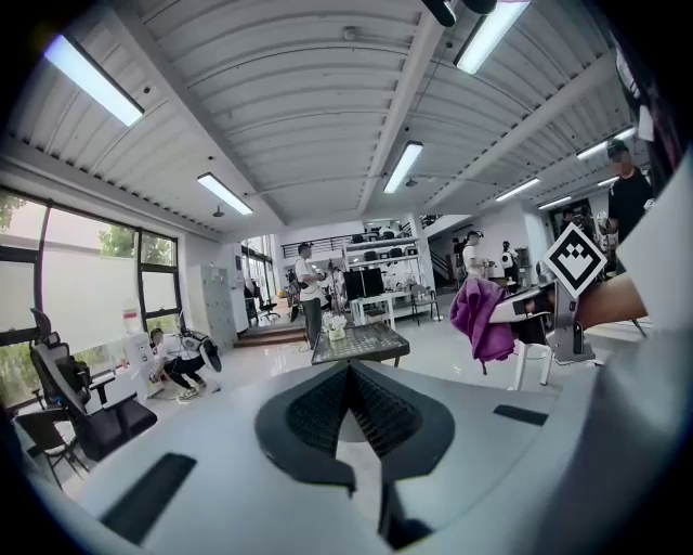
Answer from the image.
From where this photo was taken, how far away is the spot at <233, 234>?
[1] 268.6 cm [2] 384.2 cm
2
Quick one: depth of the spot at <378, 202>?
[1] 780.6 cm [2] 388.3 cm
2
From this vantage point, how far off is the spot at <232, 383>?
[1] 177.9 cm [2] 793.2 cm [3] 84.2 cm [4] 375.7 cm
1
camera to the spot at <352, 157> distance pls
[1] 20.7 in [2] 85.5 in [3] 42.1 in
2
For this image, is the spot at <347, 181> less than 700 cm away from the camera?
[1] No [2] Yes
2
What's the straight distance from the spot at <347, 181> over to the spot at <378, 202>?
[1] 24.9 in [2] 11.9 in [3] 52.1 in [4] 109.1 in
3
